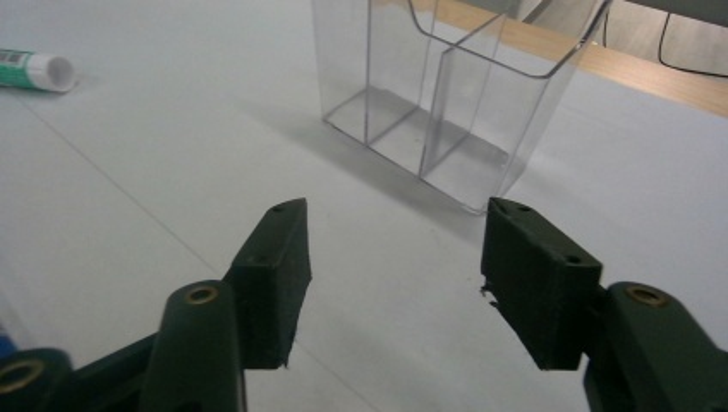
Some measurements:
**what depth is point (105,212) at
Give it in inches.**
8.0 inches

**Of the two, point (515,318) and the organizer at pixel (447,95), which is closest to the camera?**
Point (515,318)

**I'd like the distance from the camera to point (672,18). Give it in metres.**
1.713 metres

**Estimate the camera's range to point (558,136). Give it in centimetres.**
25.0 centimetres

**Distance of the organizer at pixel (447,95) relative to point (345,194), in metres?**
0.079 metres

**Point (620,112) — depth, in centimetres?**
26.9 centimetres

